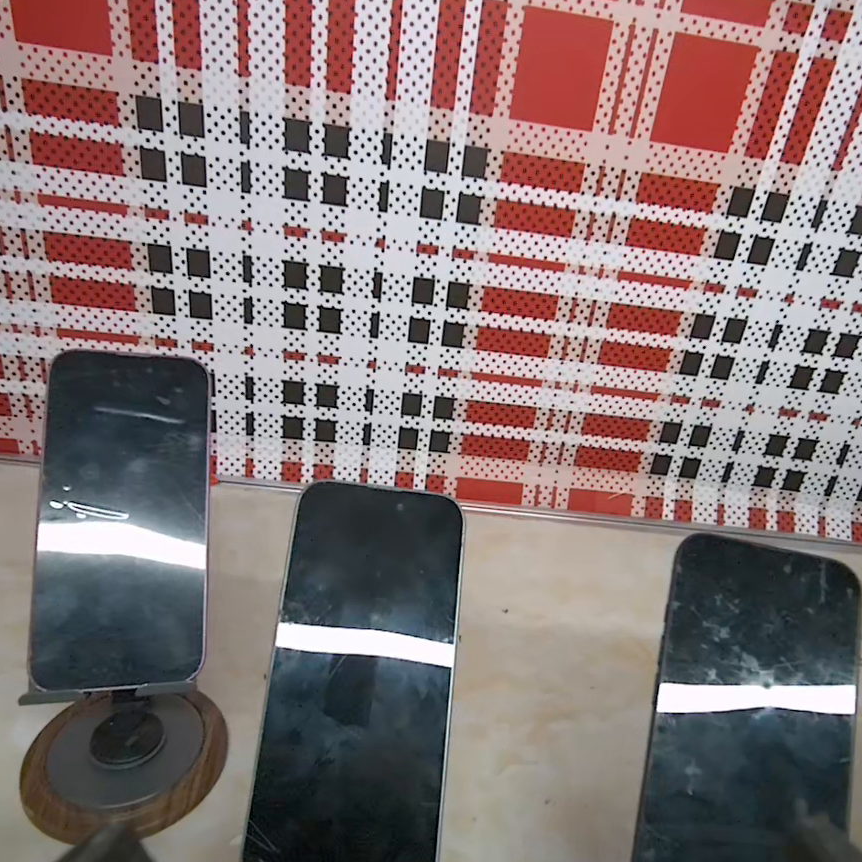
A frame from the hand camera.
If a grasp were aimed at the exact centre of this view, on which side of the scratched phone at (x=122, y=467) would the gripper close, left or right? right
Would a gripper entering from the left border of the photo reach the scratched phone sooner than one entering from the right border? yes
